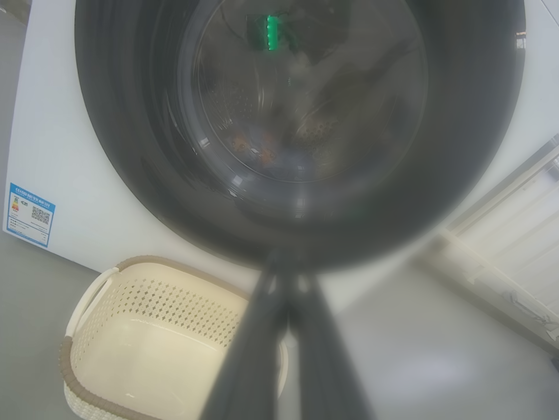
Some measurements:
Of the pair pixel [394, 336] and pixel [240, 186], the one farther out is pixel [394, 336].
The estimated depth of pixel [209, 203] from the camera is 383 mm.
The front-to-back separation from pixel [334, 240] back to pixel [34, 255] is 91 mm.
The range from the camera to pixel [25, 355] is 393 mm.
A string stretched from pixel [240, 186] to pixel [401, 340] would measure 844 mm.
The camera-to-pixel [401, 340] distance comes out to 925 mm.
